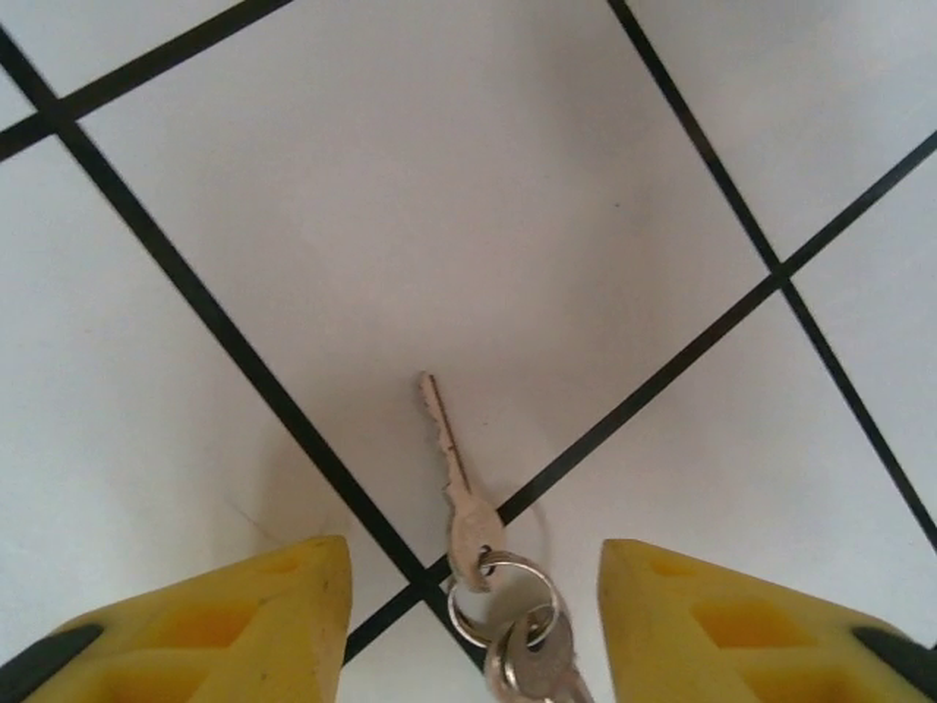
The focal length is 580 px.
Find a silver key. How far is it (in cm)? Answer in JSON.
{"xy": [545, 674], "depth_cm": 11.1}
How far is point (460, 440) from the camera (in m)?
0.108
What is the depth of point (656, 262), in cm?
11.9
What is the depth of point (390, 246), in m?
0.105
